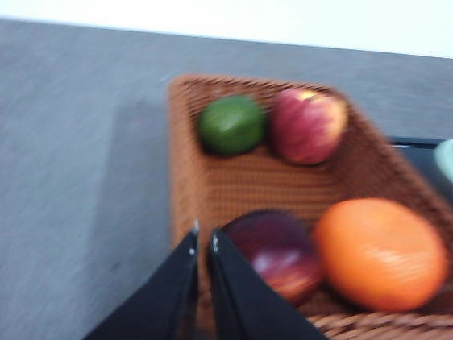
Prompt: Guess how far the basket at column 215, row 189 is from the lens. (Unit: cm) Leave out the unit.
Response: 32.8

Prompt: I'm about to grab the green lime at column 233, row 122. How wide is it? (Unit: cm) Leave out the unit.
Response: 6.9

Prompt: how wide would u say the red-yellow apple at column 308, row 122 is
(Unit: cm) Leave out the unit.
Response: 6.6

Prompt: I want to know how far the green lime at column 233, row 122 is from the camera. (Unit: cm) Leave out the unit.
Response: 34.1

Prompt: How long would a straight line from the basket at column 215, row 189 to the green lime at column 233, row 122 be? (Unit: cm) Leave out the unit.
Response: 6.6

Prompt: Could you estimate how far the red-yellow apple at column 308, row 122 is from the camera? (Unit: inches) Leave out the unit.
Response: 13.2

